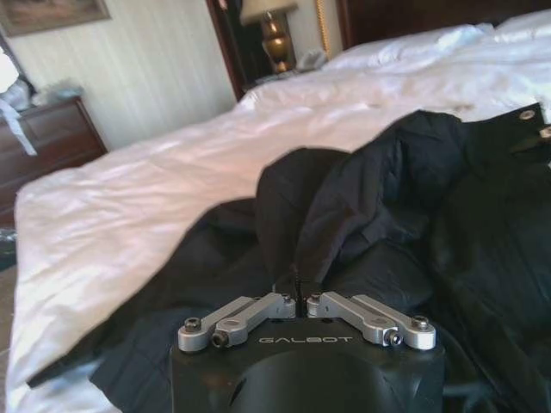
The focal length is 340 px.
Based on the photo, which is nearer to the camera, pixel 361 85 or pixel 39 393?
pixel 39 393

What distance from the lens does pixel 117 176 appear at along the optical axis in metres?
1.160

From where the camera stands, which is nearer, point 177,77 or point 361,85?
point 361,85

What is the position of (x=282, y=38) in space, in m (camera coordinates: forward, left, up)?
(2.557, -0.041, 1.311)

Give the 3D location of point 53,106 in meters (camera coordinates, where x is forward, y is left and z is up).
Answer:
(2.529, 1.683, 0.790)

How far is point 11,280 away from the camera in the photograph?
2120 mm

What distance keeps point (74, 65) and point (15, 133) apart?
0.921 metres

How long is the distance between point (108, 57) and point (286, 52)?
1.700 metres

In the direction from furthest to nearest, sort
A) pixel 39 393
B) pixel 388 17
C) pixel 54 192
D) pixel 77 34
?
pixel 77 34 → pixel 388 17 → pixel 54 192 → pixel 39 393

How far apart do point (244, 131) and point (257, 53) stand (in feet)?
9.368

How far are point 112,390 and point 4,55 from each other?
3.361 metres

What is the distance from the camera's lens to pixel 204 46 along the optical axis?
3.593 meters

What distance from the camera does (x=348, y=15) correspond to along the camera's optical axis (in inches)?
87.08

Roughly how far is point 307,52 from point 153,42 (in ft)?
5.630

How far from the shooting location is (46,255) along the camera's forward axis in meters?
0.710

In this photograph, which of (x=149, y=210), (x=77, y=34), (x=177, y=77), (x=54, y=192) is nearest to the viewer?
(x=149, y=210)

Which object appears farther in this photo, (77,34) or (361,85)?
(77,34)

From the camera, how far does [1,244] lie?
244.6cm

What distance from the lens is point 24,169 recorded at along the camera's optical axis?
251.1 centimetres

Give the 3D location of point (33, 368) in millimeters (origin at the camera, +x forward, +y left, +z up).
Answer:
(435, 316, -204)

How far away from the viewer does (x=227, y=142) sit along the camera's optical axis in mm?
1169

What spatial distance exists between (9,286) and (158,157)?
1.590 metres

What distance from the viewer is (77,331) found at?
0.473 m
